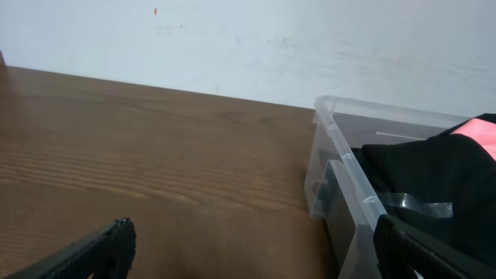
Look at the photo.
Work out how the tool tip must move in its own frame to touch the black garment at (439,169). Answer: 173 mm right, 51 mm down, 121 mm forward
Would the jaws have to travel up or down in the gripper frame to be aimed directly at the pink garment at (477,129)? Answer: down
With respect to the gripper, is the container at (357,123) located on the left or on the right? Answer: right
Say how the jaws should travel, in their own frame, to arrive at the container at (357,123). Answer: 148 mm right, 59 mm down, 248 mm forward
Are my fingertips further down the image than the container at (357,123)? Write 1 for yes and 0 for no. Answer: 1
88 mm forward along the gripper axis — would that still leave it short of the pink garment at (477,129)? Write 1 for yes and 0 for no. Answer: 1
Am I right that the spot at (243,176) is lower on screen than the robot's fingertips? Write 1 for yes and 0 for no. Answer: 0
